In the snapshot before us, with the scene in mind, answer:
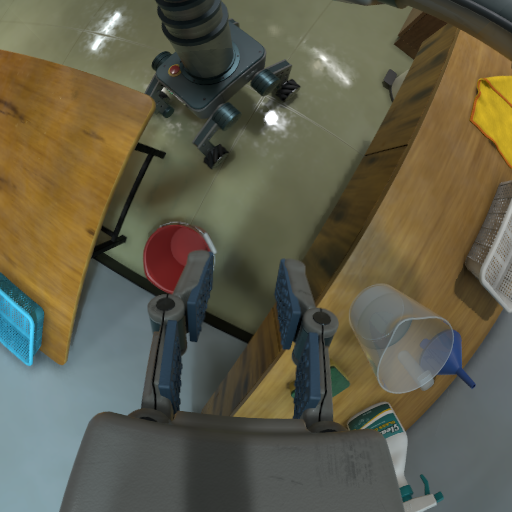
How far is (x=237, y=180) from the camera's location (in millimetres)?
1159

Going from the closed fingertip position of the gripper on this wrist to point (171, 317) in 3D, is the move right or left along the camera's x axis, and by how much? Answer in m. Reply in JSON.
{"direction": "left", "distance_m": 0.025}

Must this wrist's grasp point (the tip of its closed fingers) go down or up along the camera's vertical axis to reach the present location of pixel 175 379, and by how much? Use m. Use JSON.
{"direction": "down", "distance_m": 0.023}

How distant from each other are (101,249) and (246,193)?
0.681m

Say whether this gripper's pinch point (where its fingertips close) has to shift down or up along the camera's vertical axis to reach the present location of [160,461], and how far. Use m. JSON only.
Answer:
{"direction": "down", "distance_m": 0.023}

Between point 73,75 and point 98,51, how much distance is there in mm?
1047

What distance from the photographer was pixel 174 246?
1227 millimetres

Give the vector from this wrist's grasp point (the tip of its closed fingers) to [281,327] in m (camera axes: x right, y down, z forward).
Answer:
(0.018, 0.018, -0.011)

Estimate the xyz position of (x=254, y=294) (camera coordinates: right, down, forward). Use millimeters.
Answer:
(-7, 189, 1295)

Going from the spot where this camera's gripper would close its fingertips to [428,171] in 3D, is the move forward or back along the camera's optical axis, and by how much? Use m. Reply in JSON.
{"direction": "forward", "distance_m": 0.222}

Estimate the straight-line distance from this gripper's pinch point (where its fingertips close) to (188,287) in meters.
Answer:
0.034

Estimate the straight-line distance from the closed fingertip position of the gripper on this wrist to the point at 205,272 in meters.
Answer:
0.023

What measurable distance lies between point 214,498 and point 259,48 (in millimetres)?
948

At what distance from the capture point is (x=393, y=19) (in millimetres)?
916

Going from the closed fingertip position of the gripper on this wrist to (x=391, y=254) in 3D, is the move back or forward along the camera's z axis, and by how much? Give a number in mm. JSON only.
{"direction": "forward", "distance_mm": 256}

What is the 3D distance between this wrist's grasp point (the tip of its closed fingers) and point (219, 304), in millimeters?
1206

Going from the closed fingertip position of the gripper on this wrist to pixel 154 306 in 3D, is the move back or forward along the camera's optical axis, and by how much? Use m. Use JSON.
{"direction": "back", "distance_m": 0.039}

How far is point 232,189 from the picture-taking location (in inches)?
46.01

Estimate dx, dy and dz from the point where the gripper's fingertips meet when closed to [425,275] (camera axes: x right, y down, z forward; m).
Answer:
(0.305, 0.018, 0.266)

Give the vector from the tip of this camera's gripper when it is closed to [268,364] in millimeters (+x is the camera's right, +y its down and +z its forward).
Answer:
(29, 185, 330)
